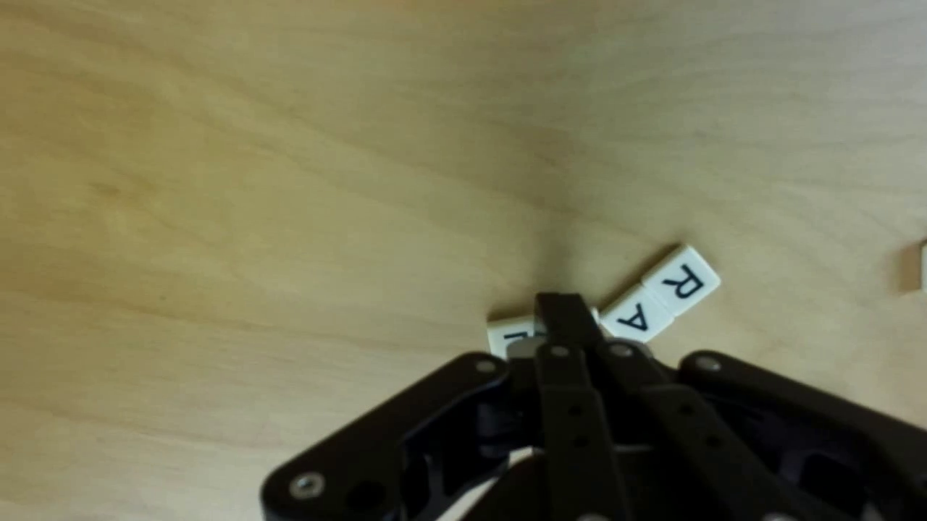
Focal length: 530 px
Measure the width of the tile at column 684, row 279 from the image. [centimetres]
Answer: 1.9 cm.
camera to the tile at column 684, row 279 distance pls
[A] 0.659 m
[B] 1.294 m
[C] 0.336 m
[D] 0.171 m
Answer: [D] 0.171 m
